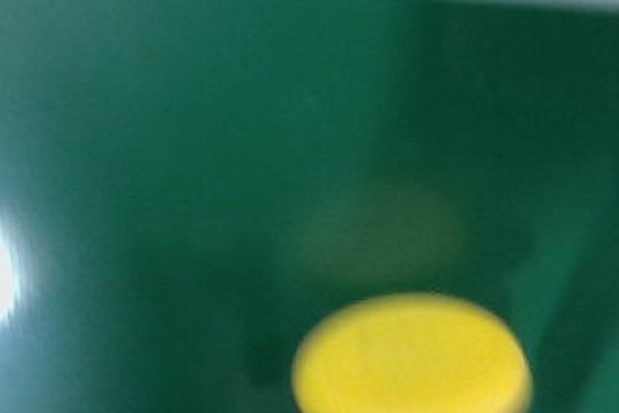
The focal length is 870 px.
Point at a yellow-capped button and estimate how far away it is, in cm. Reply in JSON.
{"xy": [406, 374], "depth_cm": 13.9}
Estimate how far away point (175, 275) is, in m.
0.153
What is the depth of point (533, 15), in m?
0.139
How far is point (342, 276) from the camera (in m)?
0.156
